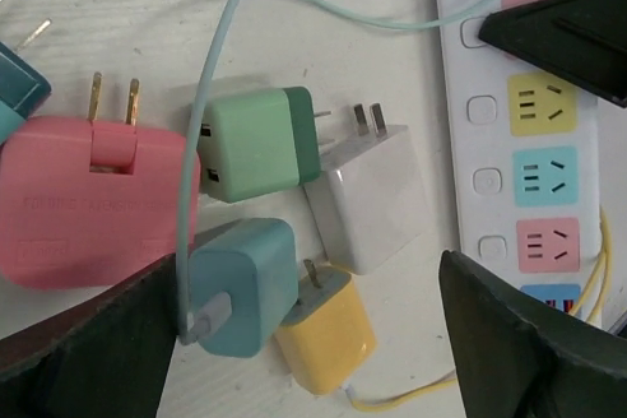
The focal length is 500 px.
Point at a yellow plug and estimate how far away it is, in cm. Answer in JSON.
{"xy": [326, 338], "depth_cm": 22.4}
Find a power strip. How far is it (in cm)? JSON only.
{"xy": [521, 126], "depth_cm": 27.4}
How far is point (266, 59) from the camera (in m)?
0.22
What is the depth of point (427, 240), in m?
0.30
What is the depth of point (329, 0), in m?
0.24
